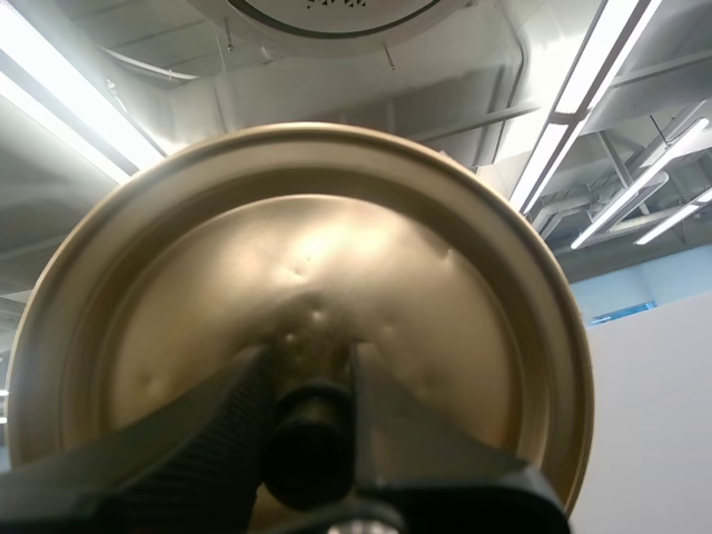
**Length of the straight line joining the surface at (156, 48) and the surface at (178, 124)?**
That's roughly 0.36 m.

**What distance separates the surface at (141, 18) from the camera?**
1.78 m, roughly.

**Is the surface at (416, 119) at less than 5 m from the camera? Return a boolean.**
true

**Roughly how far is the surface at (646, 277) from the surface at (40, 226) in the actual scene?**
Around 5.39 m, point to point.

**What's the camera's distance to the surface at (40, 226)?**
Approximately 2.58 m.

